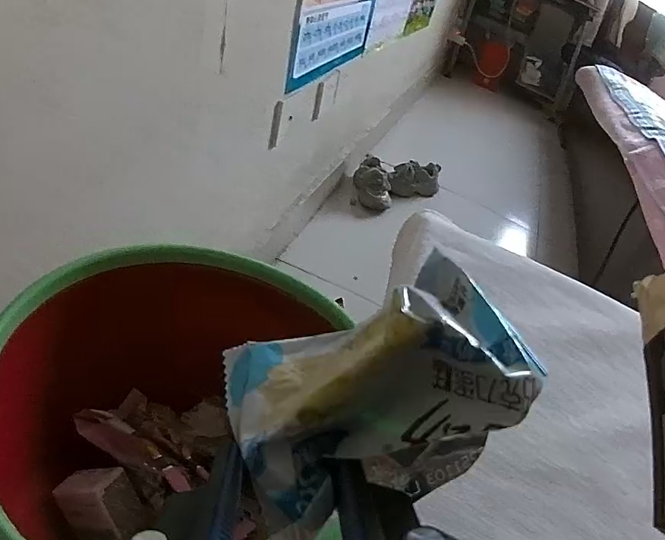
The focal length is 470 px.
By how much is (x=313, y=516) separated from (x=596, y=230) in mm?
1302

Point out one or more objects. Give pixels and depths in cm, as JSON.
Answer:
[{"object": "crumpled blue-and-white snack wrapper", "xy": [368, 398], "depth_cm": 9.6}]

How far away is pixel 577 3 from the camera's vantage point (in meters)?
2.045

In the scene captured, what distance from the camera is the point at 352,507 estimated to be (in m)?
0.084

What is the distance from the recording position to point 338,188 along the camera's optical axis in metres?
1.250

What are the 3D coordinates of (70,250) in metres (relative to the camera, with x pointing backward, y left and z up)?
(-0.397, 0.247, 0.025)

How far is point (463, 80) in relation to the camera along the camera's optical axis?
233.6 cm

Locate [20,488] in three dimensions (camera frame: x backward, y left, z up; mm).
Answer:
(-217, 191, -129)

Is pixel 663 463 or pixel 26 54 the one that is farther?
pixel 26 54

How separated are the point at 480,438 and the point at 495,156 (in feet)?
5.702

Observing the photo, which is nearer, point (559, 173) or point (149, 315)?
point (149, 315)

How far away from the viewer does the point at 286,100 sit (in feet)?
2.416

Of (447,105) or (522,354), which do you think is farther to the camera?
(447,105)

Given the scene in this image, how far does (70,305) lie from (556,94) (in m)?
2.672

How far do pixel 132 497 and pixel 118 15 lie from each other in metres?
0.387

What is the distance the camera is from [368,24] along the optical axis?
3.105 ft

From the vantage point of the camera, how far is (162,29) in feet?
1.272

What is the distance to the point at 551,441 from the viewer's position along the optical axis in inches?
11.05
